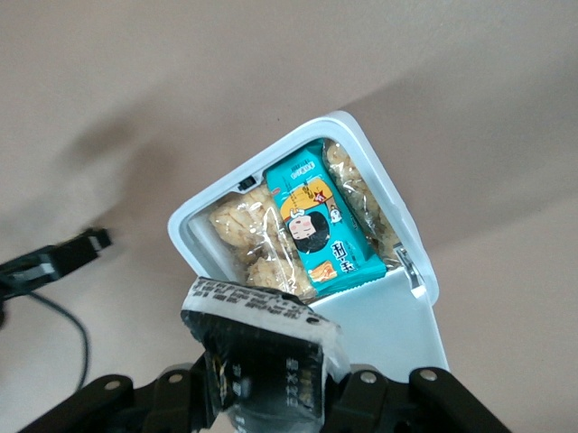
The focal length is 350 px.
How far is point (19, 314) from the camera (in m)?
0.51
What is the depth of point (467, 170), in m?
0.31
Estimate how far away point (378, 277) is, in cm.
25.0
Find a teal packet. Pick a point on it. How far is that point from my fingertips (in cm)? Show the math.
Where the fingertips would meet: pixel (268, 345), depth: about 16.4 cm
Teal packet: pixel (340, 261), depth: about 25.2 cm
Ahead = object depth - fingertip depth = 25.2 - 16.4 = 8.8 cm
Right of the fingertips: about 4.6 cm
Down from the fingertips: about -2.9 cm
Distance = sqrt(ahead^2 + right^2 + down^2) = sqrt(8.8^2 + 4.6^2 + (-2.9)^2) = 10.3 cm
